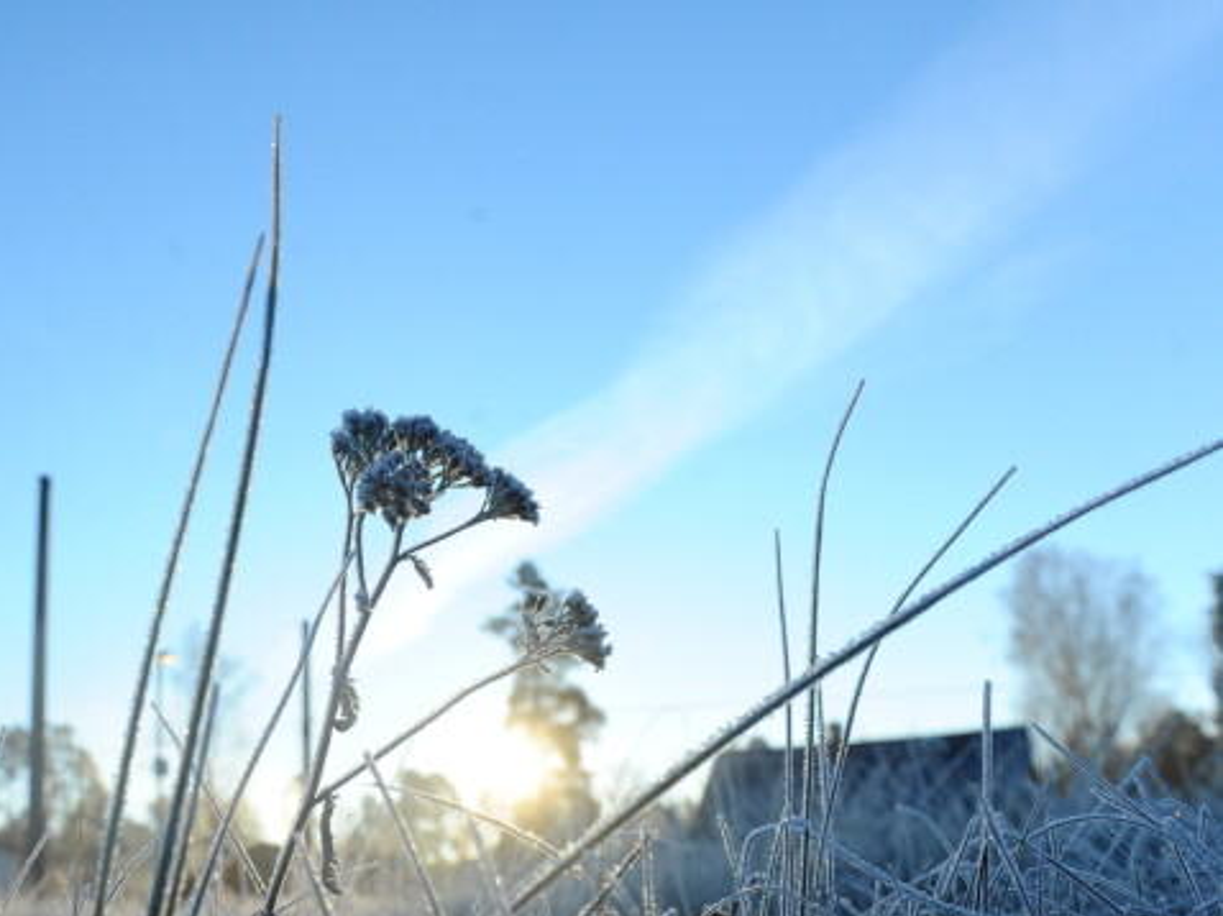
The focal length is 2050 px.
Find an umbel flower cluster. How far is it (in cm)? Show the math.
Position in the image: (418, 469)
Endpoints: (333, 446), (536, 502)
Size in pixels = sqrt((536 - 333)^2 + (502 - 446)^2) = 211 px
Real size ≈ 7.1 cm
Distance = focal length * real size / size in pixels = 2050 * 7.1 / 211 = 69.0 cm
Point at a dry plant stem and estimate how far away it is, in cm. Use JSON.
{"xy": [310, 776], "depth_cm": 63.9}
